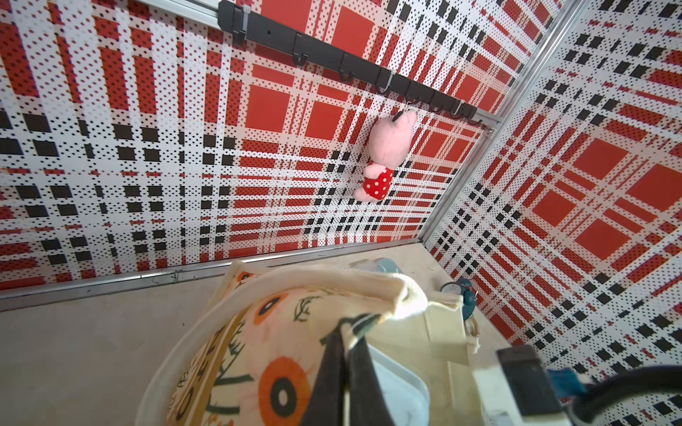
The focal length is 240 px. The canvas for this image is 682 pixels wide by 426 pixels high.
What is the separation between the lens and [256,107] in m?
0.410

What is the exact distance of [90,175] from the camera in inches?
14.11

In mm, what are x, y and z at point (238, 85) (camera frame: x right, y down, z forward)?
(-166, -184, 375)

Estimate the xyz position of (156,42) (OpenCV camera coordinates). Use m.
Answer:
(-0.238, -0.199, 0.302)

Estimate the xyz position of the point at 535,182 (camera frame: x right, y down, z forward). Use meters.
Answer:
(0.547, -0.075, 0.685)

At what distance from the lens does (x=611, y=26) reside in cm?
56.1

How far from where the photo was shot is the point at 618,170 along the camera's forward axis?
55.7cm

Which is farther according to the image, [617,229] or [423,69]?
[617,229]

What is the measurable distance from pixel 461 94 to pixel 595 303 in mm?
590

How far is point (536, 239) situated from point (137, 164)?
0.942 m

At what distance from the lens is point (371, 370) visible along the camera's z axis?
0.072 metres

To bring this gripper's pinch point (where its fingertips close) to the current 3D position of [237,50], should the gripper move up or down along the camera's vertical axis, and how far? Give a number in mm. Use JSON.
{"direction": "up", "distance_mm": 267}

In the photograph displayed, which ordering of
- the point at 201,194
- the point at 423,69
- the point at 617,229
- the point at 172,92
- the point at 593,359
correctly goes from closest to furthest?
the point at 172,92 → the point at 201,194 → the point at 423,69 → the point at 617,229 → the point at 593,359

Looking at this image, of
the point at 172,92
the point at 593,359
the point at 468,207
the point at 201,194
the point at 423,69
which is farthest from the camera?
the point at 468,207

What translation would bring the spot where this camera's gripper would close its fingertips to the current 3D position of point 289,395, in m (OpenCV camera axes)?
(-0.022, 0.020, 0.002)

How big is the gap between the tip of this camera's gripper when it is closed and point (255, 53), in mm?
400

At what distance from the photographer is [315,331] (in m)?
0.106

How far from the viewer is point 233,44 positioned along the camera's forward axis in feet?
1.115

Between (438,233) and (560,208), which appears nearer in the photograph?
(560,208)

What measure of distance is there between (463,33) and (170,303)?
773 millimetres

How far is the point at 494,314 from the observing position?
780mm

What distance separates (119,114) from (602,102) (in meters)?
0.970

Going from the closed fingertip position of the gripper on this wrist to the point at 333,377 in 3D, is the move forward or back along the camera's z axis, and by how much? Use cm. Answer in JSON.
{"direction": "back", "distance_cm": 2.6}

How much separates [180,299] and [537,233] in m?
0.900

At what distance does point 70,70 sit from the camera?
283 mm

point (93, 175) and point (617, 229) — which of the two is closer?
point (93, 175)

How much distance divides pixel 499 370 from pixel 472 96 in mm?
657
